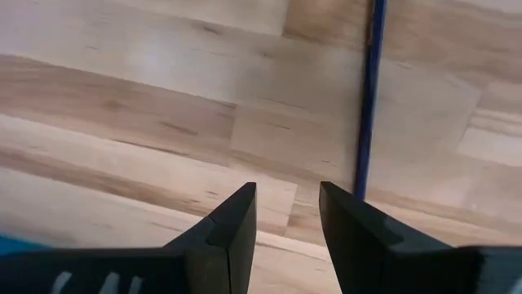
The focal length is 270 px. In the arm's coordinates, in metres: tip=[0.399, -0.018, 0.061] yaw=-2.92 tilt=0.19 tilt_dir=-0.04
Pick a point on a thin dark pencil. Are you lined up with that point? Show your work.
Thin dark pencil: at (367, 106)
Where the gripper would land: (301, 145)
Gap right in the picture ≈ 0.039 m
Gap up in the picture ≈ 0.026 m
Picture right, in the arm's axes = (cos(yaw), sin(yaw)) = (cos(-2.92), sin(-2.92)) = (-0.976, -0.220)
Picture up, in the arm's axes = (-sin(yaw), cos(yaw)) = (0.220, -0.976)
Move = gap right × picture right + gap up × picture up = 0.039 × (-0.976, -0.220) + 0.026 × (0.220, -0.976) = (-0.032, -0.034) m
Target = tip + move = (0.399, -0.018) + (-0.032, -0.034) = (0.367, -0.052) m
Distance to move = √((-0.032)² + (-0.034)²) = 0.047 m
Lined up (within 0.02 m)? 0.047 ≥ 0.02, so no
